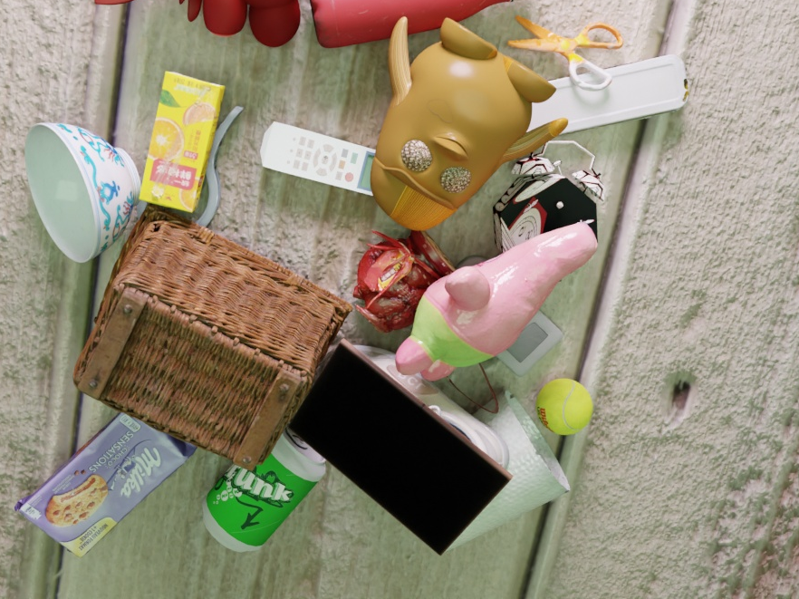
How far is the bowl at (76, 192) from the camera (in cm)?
85.9
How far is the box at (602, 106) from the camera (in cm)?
91.3
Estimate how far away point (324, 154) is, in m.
0.894
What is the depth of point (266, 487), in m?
0.909
